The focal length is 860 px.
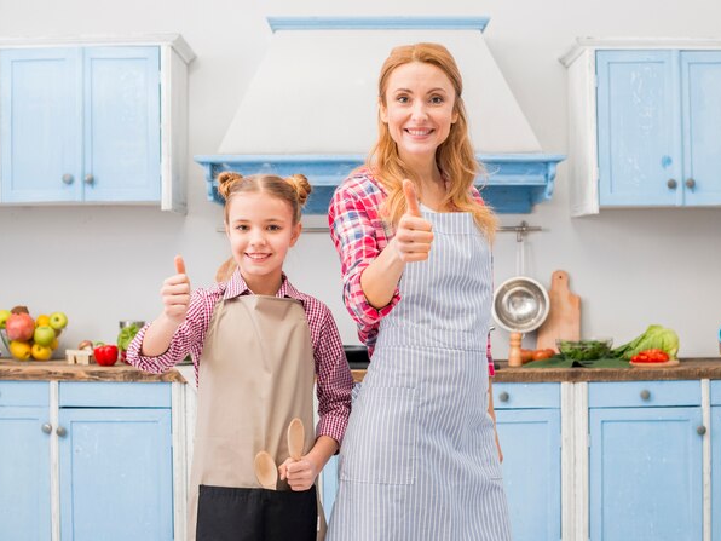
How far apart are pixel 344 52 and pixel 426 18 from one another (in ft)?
1.25

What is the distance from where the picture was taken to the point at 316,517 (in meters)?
1.47

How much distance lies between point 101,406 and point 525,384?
1622 mm

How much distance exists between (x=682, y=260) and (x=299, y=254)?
176 cm

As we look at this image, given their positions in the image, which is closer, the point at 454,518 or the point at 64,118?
the point at 454,518

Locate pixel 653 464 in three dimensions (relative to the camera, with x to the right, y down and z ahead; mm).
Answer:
(1121, 739, 3275)

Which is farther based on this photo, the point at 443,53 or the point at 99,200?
the point at 99,200

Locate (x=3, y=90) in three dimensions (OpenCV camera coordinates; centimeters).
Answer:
(-148, -74, 354)

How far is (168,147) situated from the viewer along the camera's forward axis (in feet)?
11.6

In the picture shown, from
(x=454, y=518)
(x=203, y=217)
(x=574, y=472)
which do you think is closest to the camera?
(x=454, y=518)

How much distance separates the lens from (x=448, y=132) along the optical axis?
1519mm

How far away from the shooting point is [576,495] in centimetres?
327

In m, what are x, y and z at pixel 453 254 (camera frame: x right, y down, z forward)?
(0.16, -0.03, 1.51)

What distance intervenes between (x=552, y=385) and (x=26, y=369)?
6.60 feet

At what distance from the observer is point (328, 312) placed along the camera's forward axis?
1.57 metres

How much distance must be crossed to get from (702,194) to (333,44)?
1.66m

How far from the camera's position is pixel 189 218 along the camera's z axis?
3890mm

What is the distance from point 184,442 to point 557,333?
1693 millimetres

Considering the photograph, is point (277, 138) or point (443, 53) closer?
point (443, 53)

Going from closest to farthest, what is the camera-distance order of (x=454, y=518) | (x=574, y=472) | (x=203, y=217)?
(x=454, y=518), (x=574, y=472), (x=203, y=217)

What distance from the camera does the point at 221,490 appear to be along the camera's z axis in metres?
1.41

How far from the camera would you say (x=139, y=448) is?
3.27 metres

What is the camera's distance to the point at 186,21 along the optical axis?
392 centimetres
